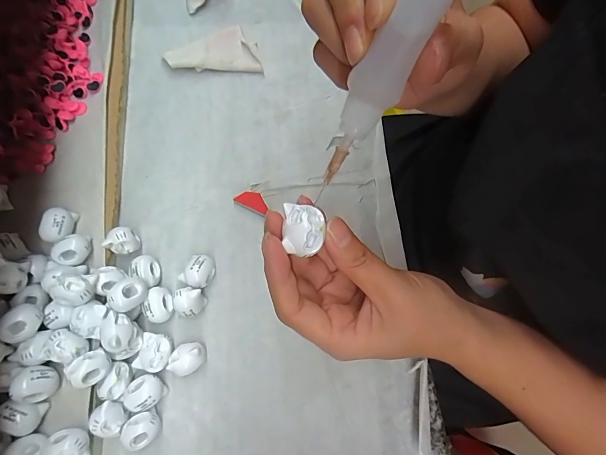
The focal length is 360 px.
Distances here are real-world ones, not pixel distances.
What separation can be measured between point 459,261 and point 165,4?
1.253ft

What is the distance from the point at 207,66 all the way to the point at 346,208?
0.19 m

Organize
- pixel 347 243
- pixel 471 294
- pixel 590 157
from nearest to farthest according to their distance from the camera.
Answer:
pixel 347 243
pixel 590 157
pixel 471 294

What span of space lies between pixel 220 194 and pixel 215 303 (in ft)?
0.30

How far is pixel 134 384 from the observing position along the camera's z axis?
0.25 m

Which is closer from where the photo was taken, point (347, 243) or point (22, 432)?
point (347, 243)

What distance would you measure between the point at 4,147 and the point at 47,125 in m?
0.04

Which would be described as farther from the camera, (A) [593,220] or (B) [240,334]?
(B) [240,334]

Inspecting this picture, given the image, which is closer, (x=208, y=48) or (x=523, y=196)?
(x=523, y=196)

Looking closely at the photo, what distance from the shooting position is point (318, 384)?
0.854 feet

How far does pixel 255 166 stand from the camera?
1.029ft

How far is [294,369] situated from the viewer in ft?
0.86

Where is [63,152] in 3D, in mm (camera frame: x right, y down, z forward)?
(-201, -63, 303)

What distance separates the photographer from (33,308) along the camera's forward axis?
0.779 feet

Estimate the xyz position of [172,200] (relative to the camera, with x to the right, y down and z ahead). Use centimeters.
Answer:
(-10.8, -2.3, 30.1)

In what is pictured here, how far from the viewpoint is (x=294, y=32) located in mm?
362

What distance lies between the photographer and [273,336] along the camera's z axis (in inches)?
10.61

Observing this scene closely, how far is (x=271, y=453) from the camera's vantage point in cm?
24.8

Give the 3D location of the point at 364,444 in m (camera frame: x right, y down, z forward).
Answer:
(0.043, 0.150, 0.251)

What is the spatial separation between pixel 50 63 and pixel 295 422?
0.35 meters

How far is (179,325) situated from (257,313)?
0.197ft

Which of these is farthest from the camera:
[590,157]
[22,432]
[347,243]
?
[22,432]

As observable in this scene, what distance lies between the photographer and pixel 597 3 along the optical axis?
21.1cm
